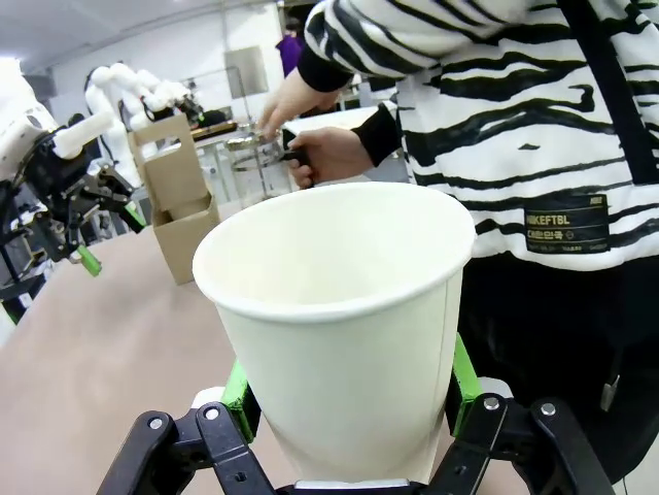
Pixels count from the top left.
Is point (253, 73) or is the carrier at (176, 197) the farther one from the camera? point (253, 73)
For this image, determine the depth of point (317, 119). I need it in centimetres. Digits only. 184.4
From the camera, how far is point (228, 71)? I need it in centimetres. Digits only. 538.9
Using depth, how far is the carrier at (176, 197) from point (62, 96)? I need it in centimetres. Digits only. 632.1
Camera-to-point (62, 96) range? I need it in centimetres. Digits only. 461.9
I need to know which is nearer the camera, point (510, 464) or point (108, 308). point (510, 464)
